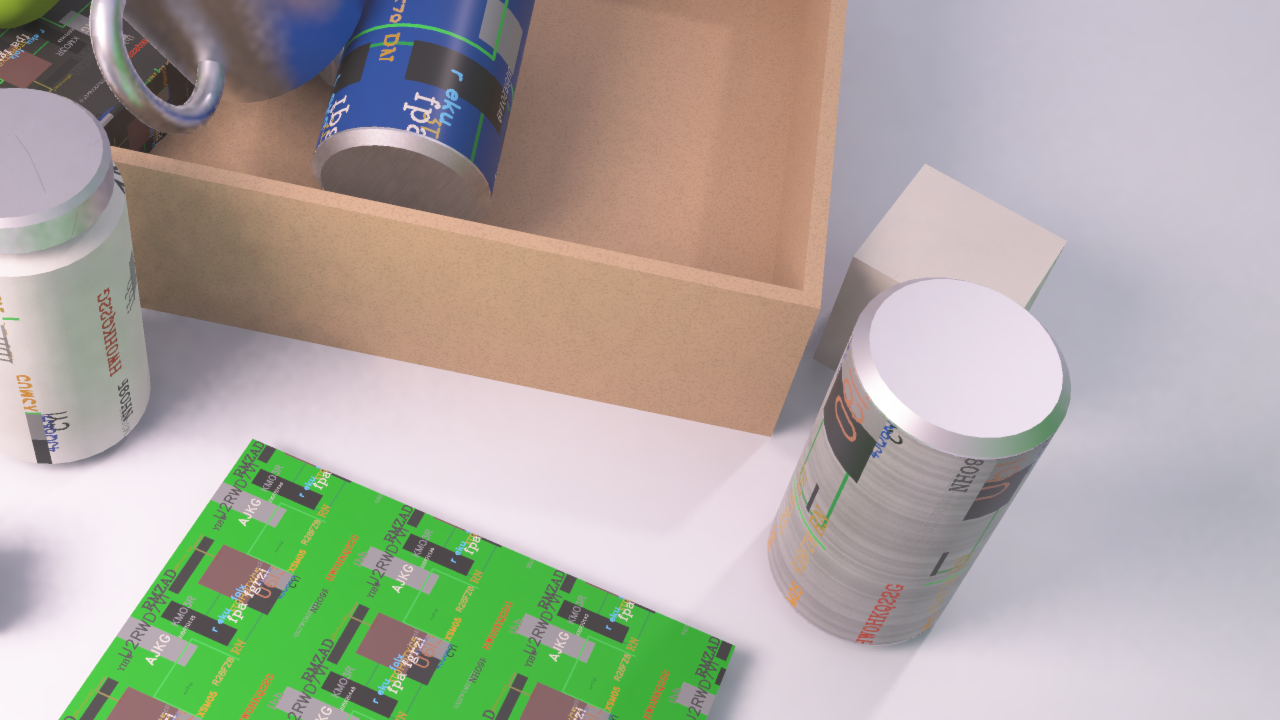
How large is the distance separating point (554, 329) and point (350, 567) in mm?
108

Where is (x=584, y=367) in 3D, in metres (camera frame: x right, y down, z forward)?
(-0.020, 0.003, 0.580)

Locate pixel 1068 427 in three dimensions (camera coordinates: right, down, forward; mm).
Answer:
(164, 26, 622)

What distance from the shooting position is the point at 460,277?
1.808 feet

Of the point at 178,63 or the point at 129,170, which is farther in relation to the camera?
the point at 178,63

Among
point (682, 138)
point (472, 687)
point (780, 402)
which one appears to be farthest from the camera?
point (682, 138)

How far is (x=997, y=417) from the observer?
46.1 cm

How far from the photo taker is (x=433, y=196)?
0.594 meters

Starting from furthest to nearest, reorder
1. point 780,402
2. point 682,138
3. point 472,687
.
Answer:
point 682,138 → point 780,402 → point 472,687

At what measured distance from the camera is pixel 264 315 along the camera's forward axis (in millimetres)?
582

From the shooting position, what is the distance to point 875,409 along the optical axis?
0.463 meters

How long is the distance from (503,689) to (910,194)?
0.235 metres

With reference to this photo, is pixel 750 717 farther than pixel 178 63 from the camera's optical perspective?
No

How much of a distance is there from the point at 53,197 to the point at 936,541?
276mm

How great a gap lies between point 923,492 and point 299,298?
0.233 m

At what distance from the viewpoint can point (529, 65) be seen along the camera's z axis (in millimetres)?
693

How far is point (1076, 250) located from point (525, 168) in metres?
0.232

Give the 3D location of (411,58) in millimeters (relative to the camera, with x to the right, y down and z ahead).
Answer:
(-82, -108, 582)

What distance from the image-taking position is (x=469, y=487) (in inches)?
22.20

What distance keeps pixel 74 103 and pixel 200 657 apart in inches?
6.74

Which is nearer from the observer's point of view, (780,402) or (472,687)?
(472,687)

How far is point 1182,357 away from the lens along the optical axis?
2.145 feet

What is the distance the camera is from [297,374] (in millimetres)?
581
